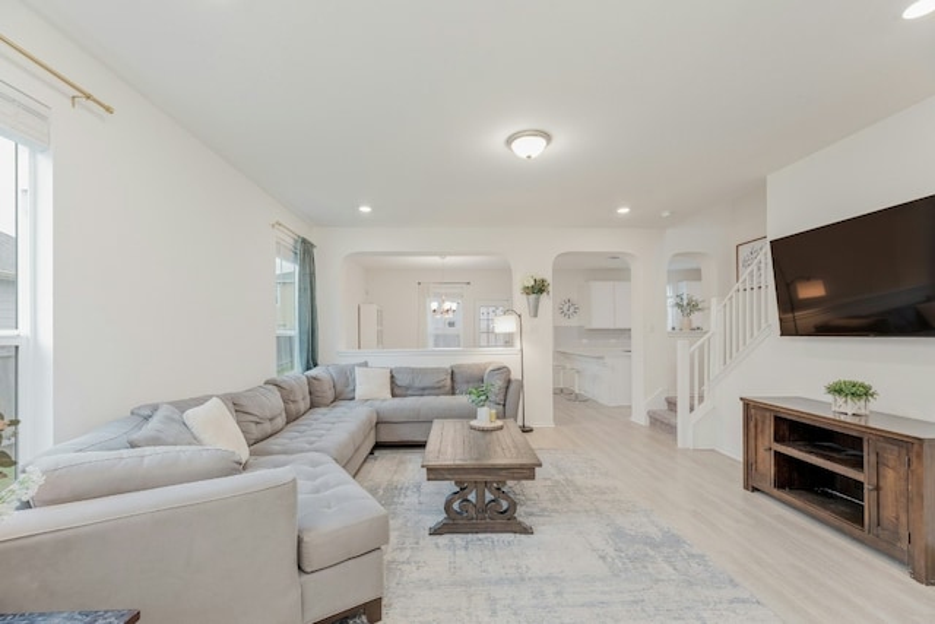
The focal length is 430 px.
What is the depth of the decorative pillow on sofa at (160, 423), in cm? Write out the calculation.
Edges: (128, 442), (197, 440)
Actual size ≈ 33.6 cm
Size in pixels = sqrt((197 - 128)^2 + (442 - 440)^2) = 69 px
Depth = focal length * actual size / size in pixels = 430 * 33.6 / 69 = 209.4 cm
